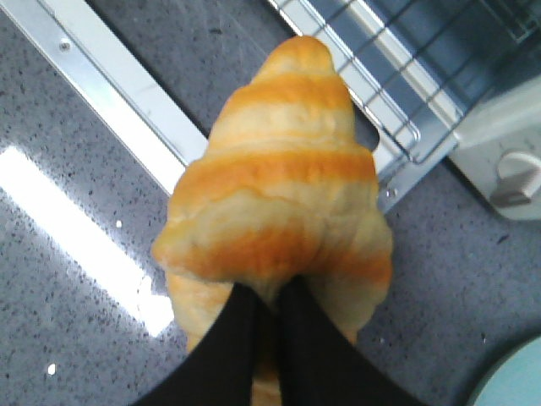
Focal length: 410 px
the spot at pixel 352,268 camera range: 11.9 cm
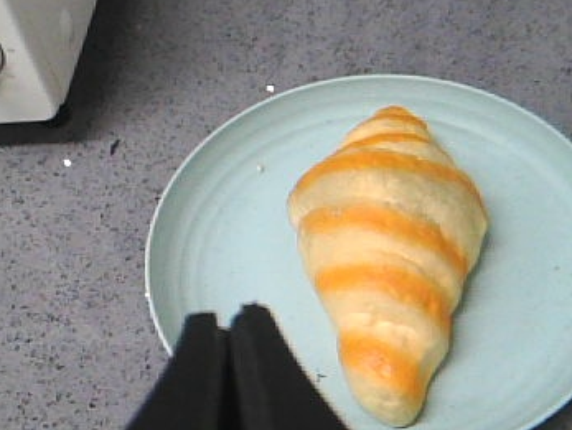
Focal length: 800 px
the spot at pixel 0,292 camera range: 38.5 cm
